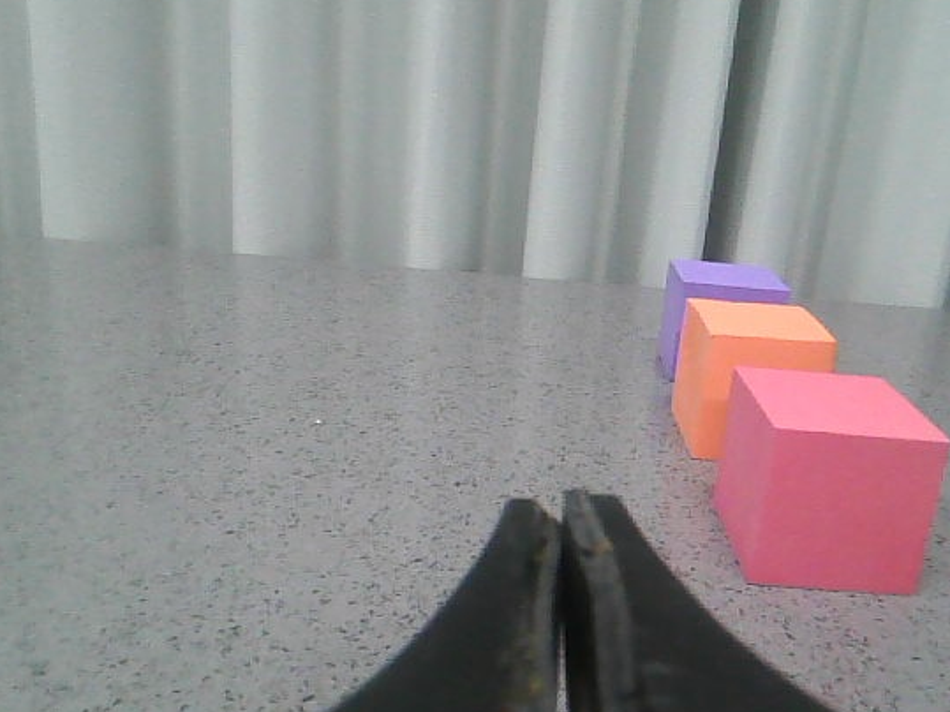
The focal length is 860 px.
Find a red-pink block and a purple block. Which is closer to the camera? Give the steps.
Red-pink block: pixel (832, 462), depth ≈ 29.1 cm
Purple block: pixel (707, 281), depth ≈ 49.0 cm
Comparison: 29.1 < 49.0
Answer: red-pink block
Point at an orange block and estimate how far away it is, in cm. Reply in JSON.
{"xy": [727, 335], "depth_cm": 38.3}
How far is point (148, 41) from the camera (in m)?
0.691
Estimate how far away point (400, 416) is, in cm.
41.7
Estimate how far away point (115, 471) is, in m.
0.343
